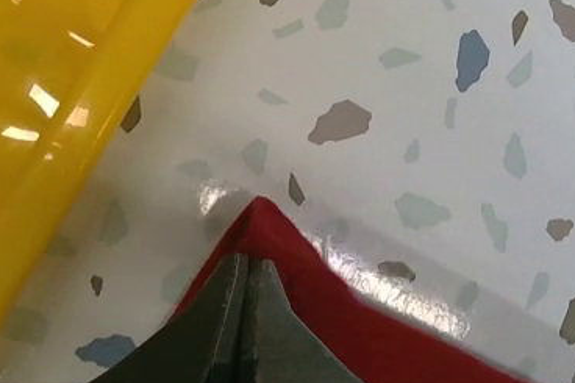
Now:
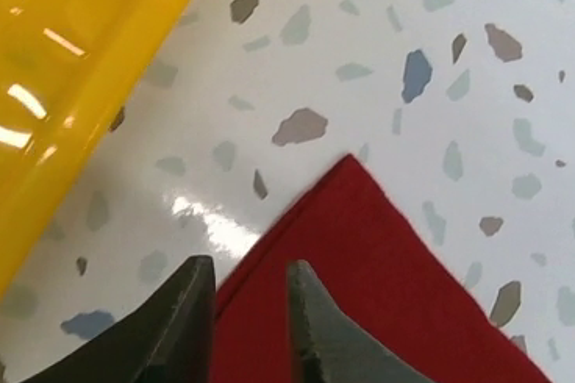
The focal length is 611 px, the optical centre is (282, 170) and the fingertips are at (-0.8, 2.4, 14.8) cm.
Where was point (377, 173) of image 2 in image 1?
[428, 172]
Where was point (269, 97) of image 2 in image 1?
[304, 89]
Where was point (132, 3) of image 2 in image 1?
out of view
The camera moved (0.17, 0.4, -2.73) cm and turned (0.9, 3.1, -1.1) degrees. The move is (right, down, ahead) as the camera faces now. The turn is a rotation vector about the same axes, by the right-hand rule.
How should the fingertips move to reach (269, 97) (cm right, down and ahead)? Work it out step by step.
In image 1: (304, 89)
Lens distortion: small
Without the rotation = (304, 89) rotated by (-0.9, -3.1, 1.1) degrees = (272, 99)
Disparity in x = 272 − 269 = 3 px, too small to triangulate
Depth ≈ 22.9 cm
Right of the camera = (x − centre x) × depth ÷ focal length = (269 − 282) × 22.9 ÷ 611 = -0.5 cm
Down from the camera = (y − centre y) × depth ÷ focal length = (97 − 170) × 22.9 ÷ 611 = -2.7 cm
Offset = (right, down, depth) − fingertips = (-0.5, -2.7, 22.9) − (-0.8, 2.4, 14.8) = (0.3, -5.1, 8.1) cm
Between the fingers? no
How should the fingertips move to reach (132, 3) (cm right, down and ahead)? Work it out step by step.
In image 1: out of view, so can't triangulate
Depth ≈ 15.5 cm
Right of the camera = (x − centre x) × depth ÷ focal length = (132 − 282) × 15.5 ÷ 611 = -3.8 cm
Down from the camera = (y − centre y) × depth ÷ focal length = (3 − 170) × 15.5 ÷ 611 = -4.2 cm
Offset = (right, down, depth) − fingertips = (-3.8, -4.2, 15.5) − (-0.8, 2.4, 14.8) = (-3.0, -6.6, 0.7) cm
Between the fingers? no
